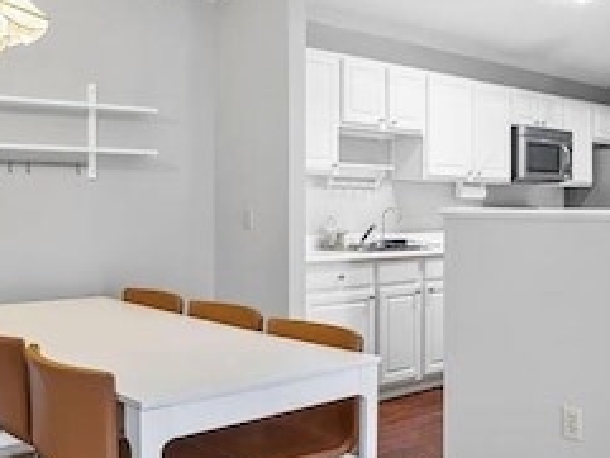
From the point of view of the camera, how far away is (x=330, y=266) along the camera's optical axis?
14.0ft

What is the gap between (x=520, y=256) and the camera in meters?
2.89

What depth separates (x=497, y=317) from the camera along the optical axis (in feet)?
9.76

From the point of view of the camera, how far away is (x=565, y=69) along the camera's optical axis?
635 centimetres

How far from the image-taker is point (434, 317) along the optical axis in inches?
189

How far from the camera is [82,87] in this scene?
151 inches

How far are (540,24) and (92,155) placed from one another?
3.20m

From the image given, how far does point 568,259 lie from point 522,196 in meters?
3.58

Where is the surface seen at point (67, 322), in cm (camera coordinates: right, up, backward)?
(-89, -35, -289)

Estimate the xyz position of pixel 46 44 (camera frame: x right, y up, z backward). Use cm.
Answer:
(-127, 91, -373)

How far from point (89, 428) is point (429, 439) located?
2.37 m

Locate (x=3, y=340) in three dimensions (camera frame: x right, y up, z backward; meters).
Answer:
(-0.84, -0.31, -2.15)

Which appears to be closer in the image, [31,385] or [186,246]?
[31,385]

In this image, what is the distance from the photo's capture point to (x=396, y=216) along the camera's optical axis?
539 cm

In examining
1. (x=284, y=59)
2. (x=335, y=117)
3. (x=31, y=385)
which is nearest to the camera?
(x=31, y=385)

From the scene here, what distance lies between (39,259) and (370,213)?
231 cm

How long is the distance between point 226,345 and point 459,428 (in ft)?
3.95

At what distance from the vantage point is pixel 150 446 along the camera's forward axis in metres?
1.79

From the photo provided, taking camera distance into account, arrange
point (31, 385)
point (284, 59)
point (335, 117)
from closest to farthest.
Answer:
point (31, 385) → point (284, 59) → point (335, 117)

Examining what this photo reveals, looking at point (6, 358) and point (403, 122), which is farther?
point (403, 122)

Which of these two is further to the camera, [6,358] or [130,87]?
[130,87]

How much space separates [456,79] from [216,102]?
1857 mm

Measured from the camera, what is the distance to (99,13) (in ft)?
12.8
